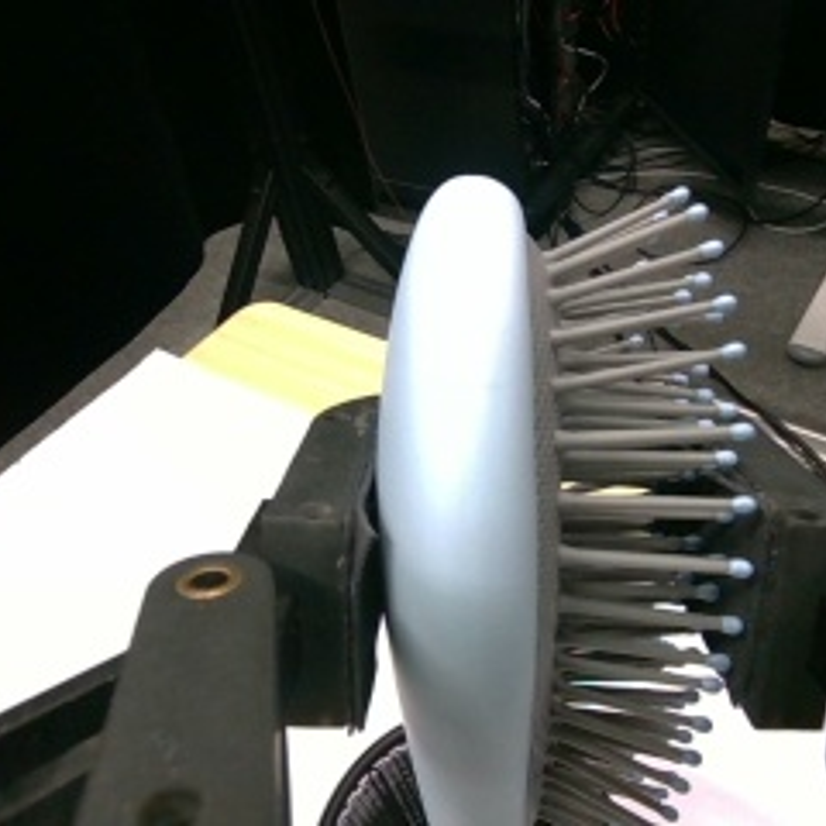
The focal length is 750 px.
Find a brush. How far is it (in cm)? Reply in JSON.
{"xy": [586, 521], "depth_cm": 8.9}
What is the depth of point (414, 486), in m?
0.073
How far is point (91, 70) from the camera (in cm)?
117.5
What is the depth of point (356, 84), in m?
1.565
